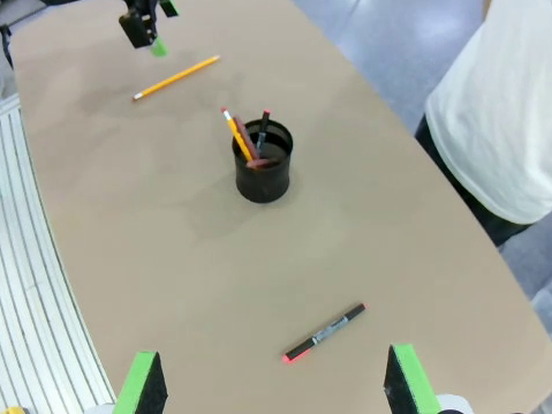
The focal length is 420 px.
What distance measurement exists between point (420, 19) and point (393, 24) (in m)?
0.21

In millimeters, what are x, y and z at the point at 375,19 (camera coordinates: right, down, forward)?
(574, -1098, 2229)

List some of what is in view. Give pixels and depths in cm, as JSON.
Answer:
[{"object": "black marker", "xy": [324, 333], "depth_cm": 53.6}, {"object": "pen holder", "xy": [263, 172], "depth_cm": 54.9}]

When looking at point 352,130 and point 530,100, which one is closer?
point 530,100

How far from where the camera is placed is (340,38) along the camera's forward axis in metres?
2.14

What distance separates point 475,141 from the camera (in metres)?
0.71

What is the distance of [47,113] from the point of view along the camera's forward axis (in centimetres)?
70.3

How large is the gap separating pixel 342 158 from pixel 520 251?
4.420ft

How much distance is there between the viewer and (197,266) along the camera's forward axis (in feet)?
1.91

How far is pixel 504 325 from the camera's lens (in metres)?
0.55

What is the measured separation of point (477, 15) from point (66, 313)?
2.77 m

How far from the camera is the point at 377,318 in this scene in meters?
0.55

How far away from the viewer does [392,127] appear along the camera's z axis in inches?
27.36

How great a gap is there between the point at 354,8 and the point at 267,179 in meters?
2.09

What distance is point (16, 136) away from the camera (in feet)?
2.77

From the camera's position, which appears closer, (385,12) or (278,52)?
(278,52)

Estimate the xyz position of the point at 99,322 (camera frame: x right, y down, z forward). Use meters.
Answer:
(-0.251, 0.161, 0.543)

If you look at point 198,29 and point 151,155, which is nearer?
point 151,155
